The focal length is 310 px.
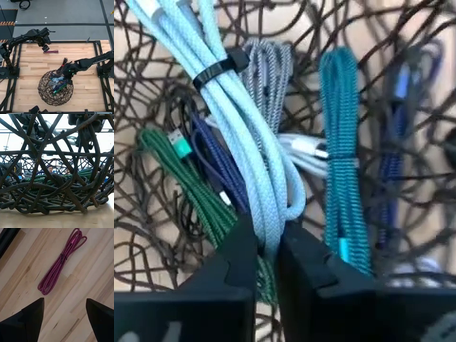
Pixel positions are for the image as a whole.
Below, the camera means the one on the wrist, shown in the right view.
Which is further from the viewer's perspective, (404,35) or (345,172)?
(404,35)

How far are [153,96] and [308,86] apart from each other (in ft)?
0.500

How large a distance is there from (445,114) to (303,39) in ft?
0.399

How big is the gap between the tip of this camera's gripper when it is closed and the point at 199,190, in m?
0.122

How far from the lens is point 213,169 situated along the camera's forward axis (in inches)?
8.49

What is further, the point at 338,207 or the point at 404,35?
the point at 404,35

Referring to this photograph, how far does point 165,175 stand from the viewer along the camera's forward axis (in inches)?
10.63

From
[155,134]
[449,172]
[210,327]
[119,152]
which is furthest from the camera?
[119,152]

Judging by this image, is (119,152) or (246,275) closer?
(246,275)

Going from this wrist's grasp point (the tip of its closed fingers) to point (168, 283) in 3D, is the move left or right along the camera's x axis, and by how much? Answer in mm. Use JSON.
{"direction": "left", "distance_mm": 94}

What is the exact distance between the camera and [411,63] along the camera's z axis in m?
0.228

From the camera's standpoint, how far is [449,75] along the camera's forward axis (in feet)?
0.766

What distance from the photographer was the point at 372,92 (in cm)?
24.3

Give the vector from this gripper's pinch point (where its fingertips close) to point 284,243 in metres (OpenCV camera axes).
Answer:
(0.007, 0.000, -0.025)

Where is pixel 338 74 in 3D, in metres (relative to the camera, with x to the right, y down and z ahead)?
(0.034, -0.064, 0.213)

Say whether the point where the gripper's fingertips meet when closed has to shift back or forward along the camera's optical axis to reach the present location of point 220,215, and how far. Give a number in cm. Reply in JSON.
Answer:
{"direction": "forward", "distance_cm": 10.3}

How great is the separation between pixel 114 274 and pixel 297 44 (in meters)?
0.264

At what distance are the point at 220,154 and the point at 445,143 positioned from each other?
0.495 ft

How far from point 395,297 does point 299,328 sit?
0.042 m

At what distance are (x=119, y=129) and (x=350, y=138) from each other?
227mm

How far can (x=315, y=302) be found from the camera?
64 mm

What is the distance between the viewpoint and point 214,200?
214mm

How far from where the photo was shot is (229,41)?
0.890ft

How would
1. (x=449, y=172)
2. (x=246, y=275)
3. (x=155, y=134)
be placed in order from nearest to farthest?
1. (x=246, y=275)
2. (x=449, y=172)
3. (x=155, y=134)

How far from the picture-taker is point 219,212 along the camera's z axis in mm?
213

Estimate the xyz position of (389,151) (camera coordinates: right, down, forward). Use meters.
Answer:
(0.070, -0.013, 0.225)

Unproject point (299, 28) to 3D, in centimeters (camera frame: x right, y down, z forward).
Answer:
(1.1, -12.0, 26.5)
